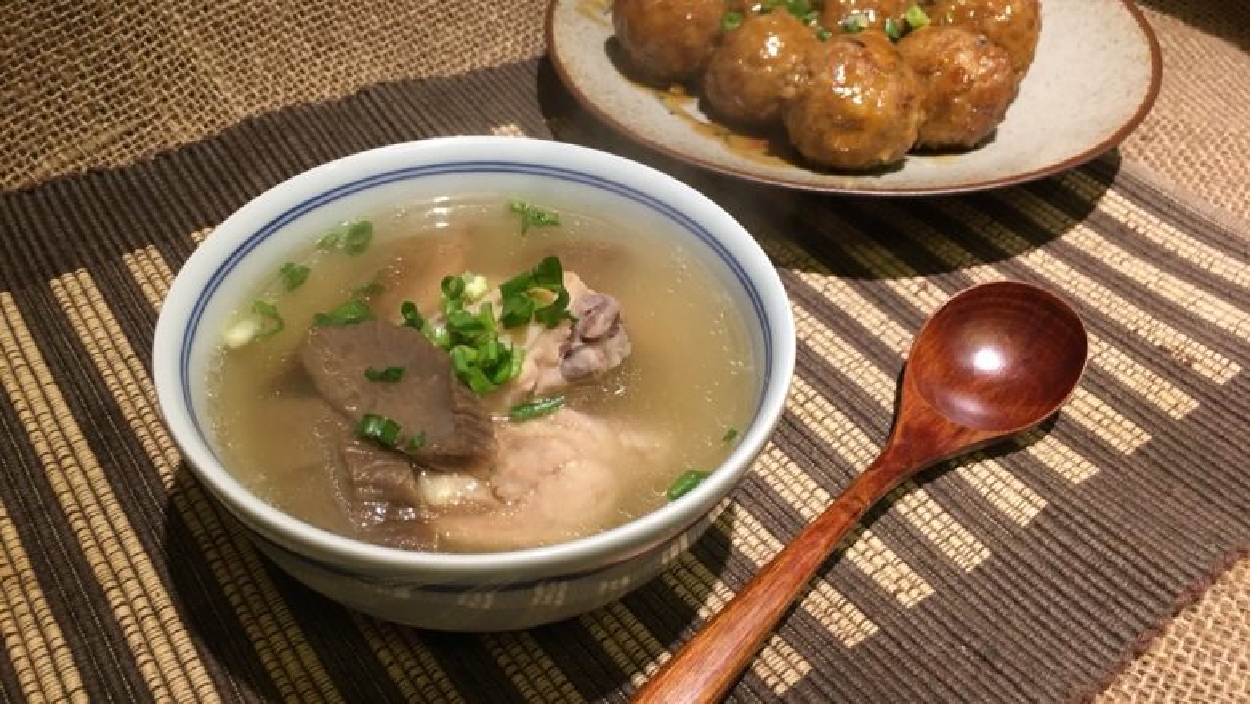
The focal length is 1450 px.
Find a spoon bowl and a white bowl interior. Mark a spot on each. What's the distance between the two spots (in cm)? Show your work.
Spoon bowl: pixel (999, 356), depth ~ 33.7 cm
White bowl interior: pixel (428, 182), depth ~ 32.4 cm
Offset in the image plane ~ 13.6 cm
Depth offset = 33.7 - 32.4 = 1.3 cm
Straight-line distance = sqrt(offset in the image plane**2 + depth offset**2) = sqrt(13.6**2 + 1.3**2) = 13.7 cm
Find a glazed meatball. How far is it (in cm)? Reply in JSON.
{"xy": [854, 103], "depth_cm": 37.1}
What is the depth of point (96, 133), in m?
0.39
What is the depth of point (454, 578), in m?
0.24
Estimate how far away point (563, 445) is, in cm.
29.4
